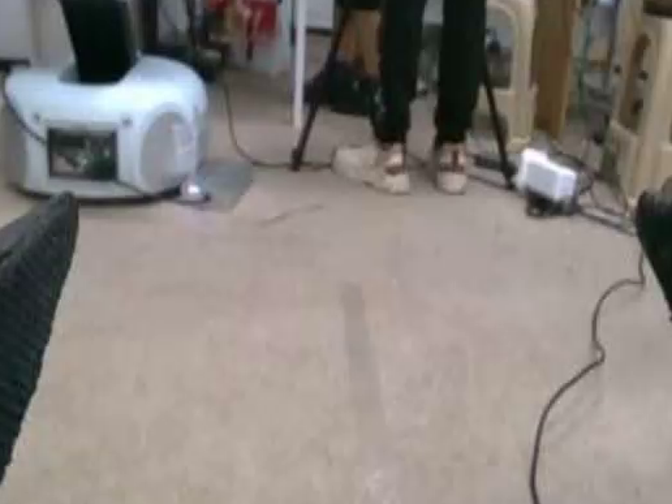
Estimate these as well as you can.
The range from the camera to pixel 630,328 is 1.265 metres.
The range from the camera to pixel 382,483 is 0.855 metres.
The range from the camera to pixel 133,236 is 1.383 metres.
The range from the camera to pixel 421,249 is 1.475 metres.
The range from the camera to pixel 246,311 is 1.178 metres.
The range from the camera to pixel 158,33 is 2.726 metres.
